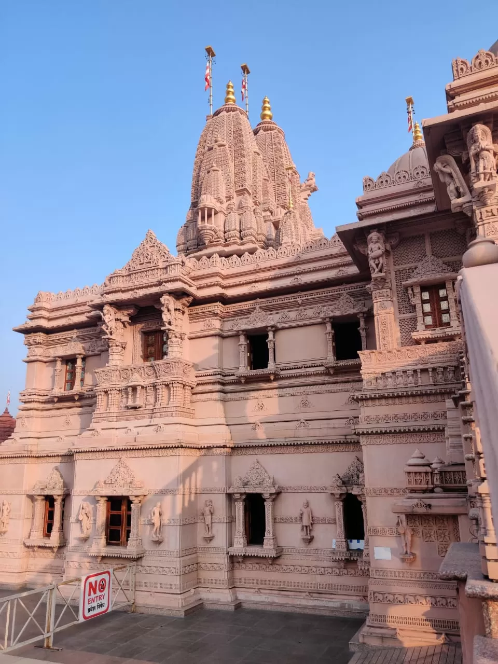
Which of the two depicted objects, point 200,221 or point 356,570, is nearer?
point 356,570

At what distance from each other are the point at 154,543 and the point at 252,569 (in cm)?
269

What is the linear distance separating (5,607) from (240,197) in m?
17.2

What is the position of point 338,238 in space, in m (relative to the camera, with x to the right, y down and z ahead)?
(2.69, -2.82, 14.96)

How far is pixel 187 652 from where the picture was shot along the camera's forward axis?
1010cm

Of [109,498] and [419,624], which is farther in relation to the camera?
[109,498]

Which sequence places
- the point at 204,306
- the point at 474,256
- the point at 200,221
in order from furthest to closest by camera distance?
the point at 200,221 → the point at 204,306 → the point at 474,256

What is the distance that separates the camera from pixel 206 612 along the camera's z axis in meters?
12.7

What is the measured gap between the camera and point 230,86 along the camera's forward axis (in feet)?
84.6

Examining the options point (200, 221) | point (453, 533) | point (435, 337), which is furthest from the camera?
point (200, 221)

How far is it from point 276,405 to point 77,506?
21.4 ft

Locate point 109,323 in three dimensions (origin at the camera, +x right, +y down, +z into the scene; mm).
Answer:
(-4440, -273, 15852)

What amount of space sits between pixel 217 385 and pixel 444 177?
846 cm

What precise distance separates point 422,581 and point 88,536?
30.1ft

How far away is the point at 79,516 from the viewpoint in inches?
563

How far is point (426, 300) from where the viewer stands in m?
12.0

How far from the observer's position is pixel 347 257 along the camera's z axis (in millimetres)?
14461

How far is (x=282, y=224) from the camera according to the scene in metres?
21.4

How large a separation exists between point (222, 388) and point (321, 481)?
4018mm

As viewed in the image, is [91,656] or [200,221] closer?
[91,656]

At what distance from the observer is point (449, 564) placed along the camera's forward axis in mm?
4129

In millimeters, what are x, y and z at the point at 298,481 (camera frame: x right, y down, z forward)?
(1322, 4037, 13414)

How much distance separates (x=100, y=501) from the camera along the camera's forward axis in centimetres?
1407
